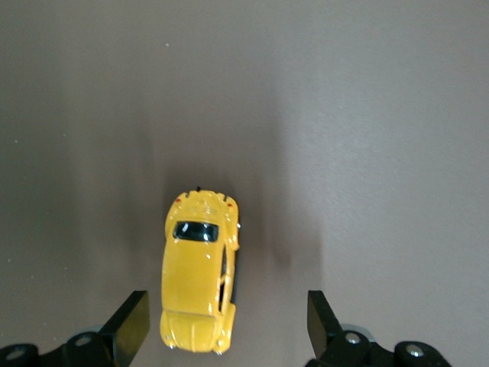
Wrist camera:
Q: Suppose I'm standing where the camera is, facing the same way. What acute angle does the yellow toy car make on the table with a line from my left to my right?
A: 87 degrees.
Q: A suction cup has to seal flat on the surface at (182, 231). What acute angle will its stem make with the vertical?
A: 26 degrees.
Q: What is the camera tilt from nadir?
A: 8 degrees.
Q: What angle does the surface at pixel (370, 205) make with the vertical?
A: 90 degrees.
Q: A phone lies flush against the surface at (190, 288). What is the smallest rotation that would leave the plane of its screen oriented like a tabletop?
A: 2 degrees.
